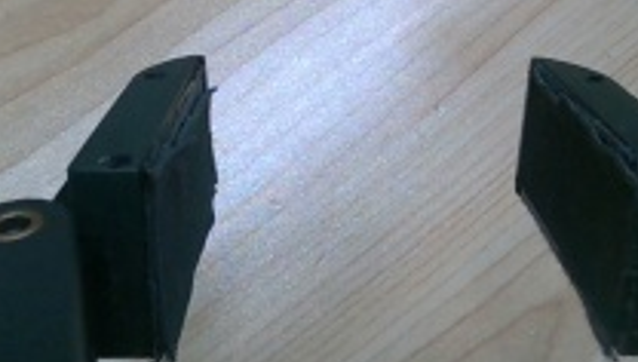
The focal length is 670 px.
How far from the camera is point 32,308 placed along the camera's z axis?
0.207 ft

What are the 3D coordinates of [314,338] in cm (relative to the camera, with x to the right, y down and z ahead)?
(-0.1, 3.3, 14.6)

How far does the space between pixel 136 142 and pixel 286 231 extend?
0.074 metres

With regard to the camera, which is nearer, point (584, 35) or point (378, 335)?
point (378, 335)

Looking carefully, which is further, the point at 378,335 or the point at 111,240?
the point at 378,335

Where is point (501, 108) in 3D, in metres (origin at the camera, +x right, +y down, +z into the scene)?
(0.048, -0.019, 0.173)

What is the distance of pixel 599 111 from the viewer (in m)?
0.091

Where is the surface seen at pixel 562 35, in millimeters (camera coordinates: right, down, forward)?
(69, -41, 185)

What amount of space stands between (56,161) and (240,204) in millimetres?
42

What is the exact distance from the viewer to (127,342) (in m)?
0.084

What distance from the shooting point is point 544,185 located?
4.32 inches

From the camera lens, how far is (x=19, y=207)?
78mm

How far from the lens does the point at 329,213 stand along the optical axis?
0.510ft

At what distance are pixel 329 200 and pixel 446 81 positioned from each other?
0.047 m

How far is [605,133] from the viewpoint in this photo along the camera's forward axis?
8.7 cm

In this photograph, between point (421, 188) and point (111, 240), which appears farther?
point (421, 188)

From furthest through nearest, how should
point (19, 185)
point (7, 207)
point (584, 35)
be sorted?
point (584, 35), point (19, 185), point (7, 207)

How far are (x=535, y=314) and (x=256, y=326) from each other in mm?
64

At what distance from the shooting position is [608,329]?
90 mm

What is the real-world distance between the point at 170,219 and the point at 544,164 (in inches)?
2.40

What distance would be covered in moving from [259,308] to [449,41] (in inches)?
3.42

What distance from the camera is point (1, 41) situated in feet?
0.508

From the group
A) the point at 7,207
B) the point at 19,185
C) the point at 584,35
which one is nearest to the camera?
the point at 7,207
